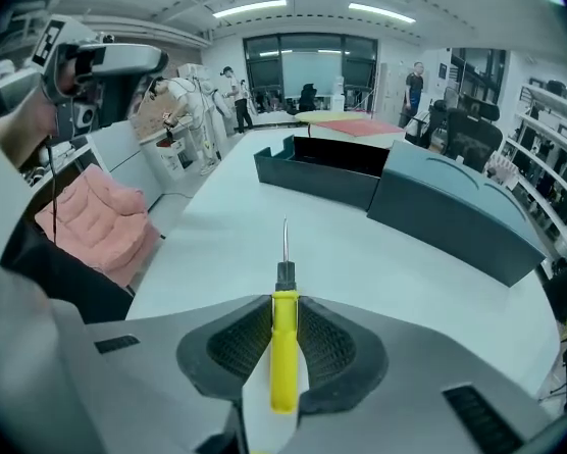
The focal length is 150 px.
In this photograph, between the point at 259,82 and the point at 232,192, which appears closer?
the point at 232,192

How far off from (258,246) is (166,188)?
2.529 metres

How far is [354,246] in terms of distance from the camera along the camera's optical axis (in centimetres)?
16.0

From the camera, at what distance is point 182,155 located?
93.48 inches

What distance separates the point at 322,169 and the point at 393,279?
14.8 centimetres

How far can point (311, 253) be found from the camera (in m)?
0.160

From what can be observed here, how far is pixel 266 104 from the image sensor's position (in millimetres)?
3691

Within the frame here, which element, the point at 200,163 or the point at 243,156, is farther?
the point at 200,163

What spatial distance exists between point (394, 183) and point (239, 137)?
405.4cm

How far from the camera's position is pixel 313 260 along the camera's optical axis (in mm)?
154

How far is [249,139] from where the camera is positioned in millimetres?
468

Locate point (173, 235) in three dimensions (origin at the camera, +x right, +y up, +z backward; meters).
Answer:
(-0.155, -0.012, -0.193)

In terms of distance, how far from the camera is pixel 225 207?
22.2 centimetres

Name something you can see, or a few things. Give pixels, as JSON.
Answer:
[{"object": "screwdriver", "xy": [285, 353]}]

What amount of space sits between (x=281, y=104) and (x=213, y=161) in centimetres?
302.6

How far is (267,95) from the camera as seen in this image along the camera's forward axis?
3.497 m

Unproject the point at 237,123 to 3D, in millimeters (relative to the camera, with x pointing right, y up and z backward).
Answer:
(-1255, 2758, -3593)

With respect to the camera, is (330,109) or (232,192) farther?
(330,109)
